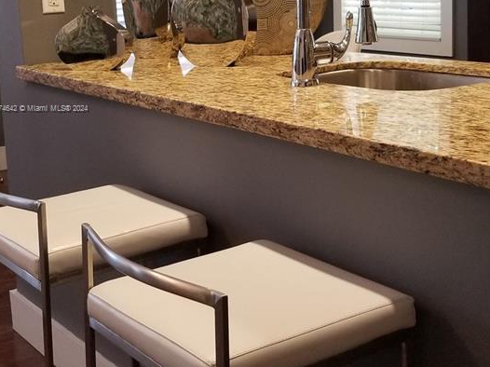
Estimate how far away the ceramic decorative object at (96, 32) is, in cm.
260.9
